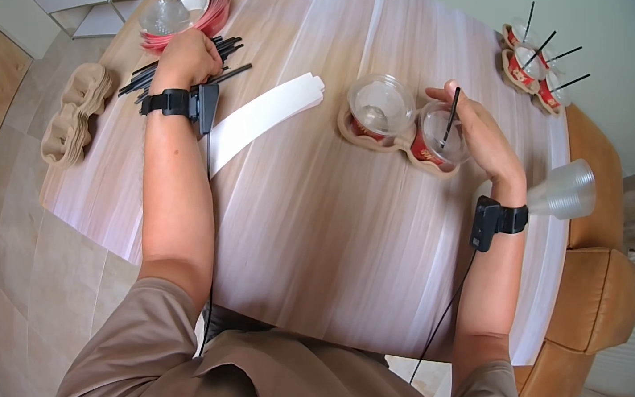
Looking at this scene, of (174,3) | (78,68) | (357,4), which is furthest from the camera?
(357,4)

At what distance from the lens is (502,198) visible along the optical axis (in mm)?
295

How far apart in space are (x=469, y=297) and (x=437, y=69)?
430 millimetres

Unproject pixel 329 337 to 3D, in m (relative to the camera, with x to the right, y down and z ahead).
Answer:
(0.025, 0.217, 0.392)

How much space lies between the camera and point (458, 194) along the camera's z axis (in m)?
0.448

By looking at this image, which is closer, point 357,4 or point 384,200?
point 384,200

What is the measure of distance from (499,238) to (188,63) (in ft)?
1.560

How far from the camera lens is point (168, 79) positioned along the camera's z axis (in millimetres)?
288

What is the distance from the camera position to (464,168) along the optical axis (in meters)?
0.450

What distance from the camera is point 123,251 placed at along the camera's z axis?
0.378m

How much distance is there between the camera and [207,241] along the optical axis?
34.4 cm

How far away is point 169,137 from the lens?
30.2cm

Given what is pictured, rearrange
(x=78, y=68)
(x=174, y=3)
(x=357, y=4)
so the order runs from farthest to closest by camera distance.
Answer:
(x=357, y=4), (x=174, y=3), (x=78, y=68)

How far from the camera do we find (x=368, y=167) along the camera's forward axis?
17.32 inches

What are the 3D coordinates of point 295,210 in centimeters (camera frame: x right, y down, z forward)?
(-3.4, 1.8, 42.0)

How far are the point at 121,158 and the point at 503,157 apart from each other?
598 mm

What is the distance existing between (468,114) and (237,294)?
1.344 ft

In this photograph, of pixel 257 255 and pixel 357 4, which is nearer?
pixel 257 255

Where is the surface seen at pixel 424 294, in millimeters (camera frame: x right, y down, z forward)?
(181, 158, 415)

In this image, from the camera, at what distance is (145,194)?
1.015 ft

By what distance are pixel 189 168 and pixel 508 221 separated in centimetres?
42.5

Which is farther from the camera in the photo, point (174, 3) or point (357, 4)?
point (357, 4)

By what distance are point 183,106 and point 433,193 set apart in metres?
0.408
